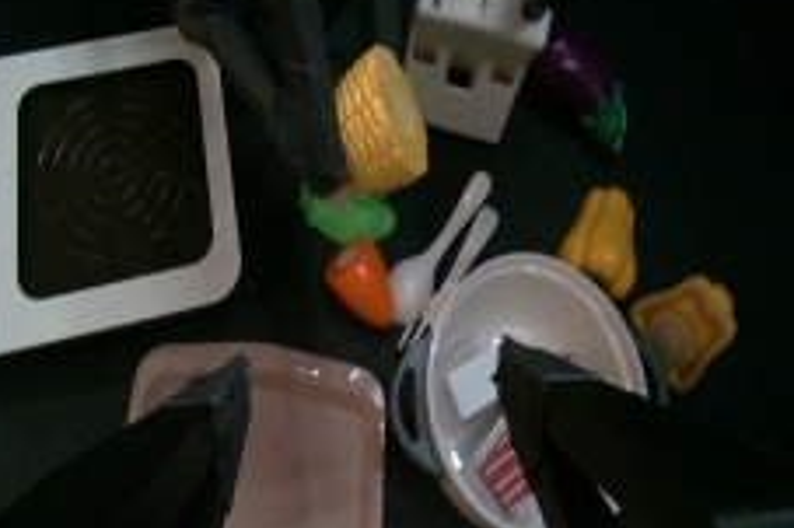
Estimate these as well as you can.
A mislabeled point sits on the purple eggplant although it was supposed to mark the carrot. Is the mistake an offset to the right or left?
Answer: right
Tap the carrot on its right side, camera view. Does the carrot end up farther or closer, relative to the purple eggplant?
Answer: farther
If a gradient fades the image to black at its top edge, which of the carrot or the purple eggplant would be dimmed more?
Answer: the purple eggplant
